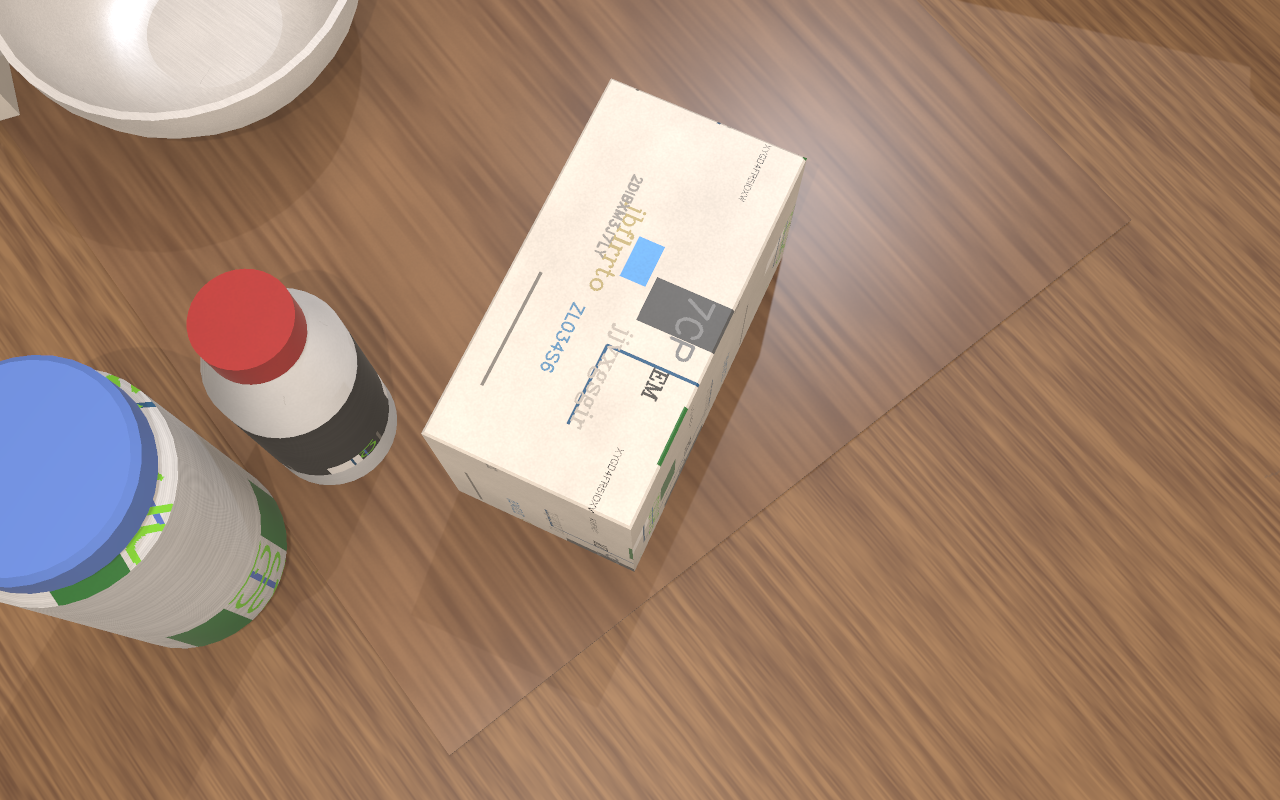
Depth comparison between the box located at (617,323) and pixel (395,223): which is farther?
A: the box located at (617,323) B: pixel (395,223)
Answer:
B: pixel (395,223)
Out of the jar located at (126,512) and pixel (360,435), which one is the farther away?
A: the jar located at (126,512) B: pixel (360,435)
Answer:
B: pixel (360,435)
Can you tell how far pixel (528,527) is from the camera?
A: 43.8 centimetres B: 87.3 centimetres C: 173.8 centimetres
Answer:
A: 43.8 centimetres
how far away is the bottle located at (291,376) from the camera in this shot
A: 19.7 centimetres B: 120.6 centimetres C: 36.0 centimetres D: 65.9 centimetres
Answer:
C: 36.0 centimetres
depth of pixel (520,321)
A: 22.9 centimetres B: 37.8 centimetres C: 13.9 centimetres D: 62.3 centimetres
Answer:
B: 37.8 centimetres
Can you tell me whether pixel (791,119) or pixel (728,183) is closer to the camera?
A: pixel (791,119) B: pixel (728,183)
Answer:
B: pixel (728,183)
What is the distance between the camera and pixel (755,421)?
A: 134.1 centimetres B: 44.9 centimetres C: 64.6 centimetres D: 93.1 centimetres
Answer:
B: 44.9 centimetres
How far off is the bottle located at (291,376) from pixel (755,421)?
A: 16.7 centimetres B: 10.5 centimetres C: 6.6 centimetres
Answer:
A: 16.7 centimetres
